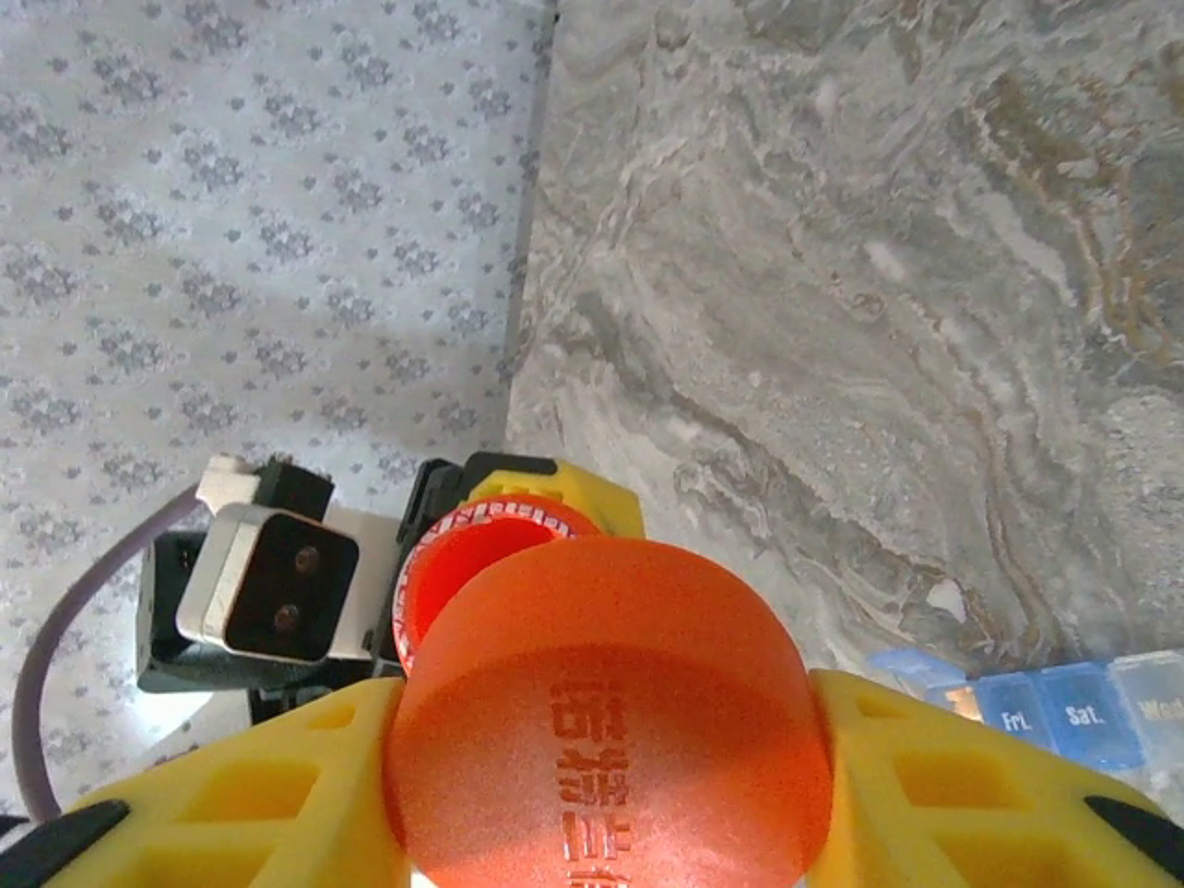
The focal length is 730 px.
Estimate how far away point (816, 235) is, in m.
0.43
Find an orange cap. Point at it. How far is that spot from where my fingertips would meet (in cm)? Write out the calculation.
Where the fingertips would meet: at (602, 718), depth ≈ 9.3 cm
Orange cap: at (605, 726), depth ≈ 7.4 cm
Ahead = object depth - fingertip depth = 7.4 - 9.3 = -1.9 cm
Right of the fingertips ≈ 0.0 cm
Down from the fingertips ≈ -0.7 cm
Distance = √(ahead² + right² + down²) = √((-1.9)² + 0.0² + (-0.7)²) = 2.0 cm
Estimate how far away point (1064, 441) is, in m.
0.31
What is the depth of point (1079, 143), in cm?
30.5
